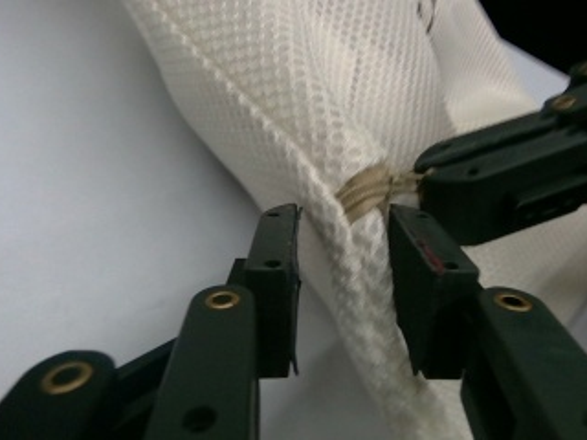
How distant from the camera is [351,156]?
0.10 m

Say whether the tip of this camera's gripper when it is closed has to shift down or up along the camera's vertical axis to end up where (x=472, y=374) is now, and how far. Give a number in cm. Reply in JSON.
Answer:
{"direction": "down", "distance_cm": 1.9}

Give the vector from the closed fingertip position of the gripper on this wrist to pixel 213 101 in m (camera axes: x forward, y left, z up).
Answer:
(0.006, 0.037, 0.043)

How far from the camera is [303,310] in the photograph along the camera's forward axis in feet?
0.46

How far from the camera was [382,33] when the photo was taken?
167 millimetres

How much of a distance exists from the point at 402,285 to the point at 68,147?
153 millimetres

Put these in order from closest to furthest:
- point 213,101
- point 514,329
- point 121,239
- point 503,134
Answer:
point 514,329, point 503,134, point 213,101, point 121,239

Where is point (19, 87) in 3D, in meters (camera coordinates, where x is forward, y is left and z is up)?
(0.186, 0.127, 0.062)

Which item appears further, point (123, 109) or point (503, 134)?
point (123, 109)

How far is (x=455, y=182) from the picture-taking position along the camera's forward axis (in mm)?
89

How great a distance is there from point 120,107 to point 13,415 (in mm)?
174

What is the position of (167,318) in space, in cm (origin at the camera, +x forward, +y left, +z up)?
(12.9, 4.0, -3.2)

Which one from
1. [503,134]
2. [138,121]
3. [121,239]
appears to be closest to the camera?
[503,134]

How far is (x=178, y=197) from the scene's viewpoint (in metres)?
0.17

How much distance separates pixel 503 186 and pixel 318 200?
0.154 feet

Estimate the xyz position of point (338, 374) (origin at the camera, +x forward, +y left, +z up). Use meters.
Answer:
(0.134, -0.015, -0.052)

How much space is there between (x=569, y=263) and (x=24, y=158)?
0.831ft

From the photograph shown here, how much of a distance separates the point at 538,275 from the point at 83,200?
0.669ft

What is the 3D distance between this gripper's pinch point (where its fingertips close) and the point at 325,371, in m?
0.05

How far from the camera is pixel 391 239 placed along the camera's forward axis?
0.09 m

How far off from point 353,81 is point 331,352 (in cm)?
10.5

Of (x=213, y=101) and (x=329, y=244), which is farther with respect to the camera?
(x=213, y=101)

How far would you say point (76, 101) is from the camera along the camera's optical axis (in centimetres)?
19.0

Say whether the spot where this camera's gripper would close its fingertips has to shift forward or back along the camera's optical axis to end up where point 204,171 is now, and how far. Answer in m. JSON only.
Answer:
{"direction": "forward", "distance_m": 0.070}

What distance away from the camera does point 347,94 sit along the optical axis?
0.515 feet

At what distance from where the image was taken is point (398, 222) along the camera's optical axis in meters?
0.09

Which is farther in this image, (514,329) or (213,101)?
(213,101)
